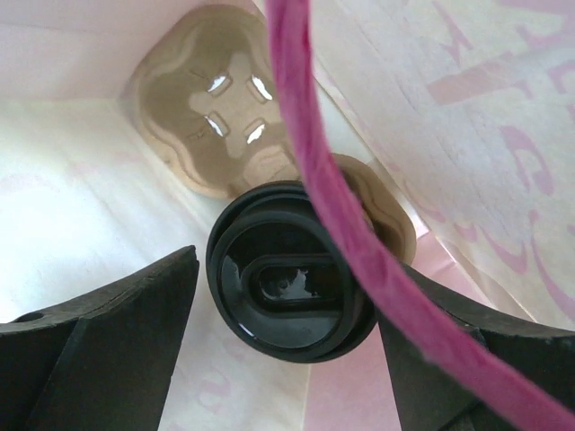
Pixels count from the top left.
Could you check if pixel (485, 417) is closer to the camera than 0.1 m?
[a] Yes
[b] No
[a]
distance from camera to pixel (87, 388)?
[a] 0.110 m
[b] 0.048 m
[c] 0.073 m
[c]
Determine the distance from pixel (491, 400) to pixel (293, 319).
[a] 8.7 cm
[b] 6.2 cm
[a]
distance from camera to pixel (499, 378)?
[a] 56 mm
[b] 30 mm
[a]
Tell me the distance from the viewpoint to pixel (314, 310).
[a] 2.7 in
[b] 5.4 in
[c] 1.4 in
[b]
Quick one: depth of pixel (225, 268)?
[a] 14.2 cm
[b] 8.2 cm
[a]
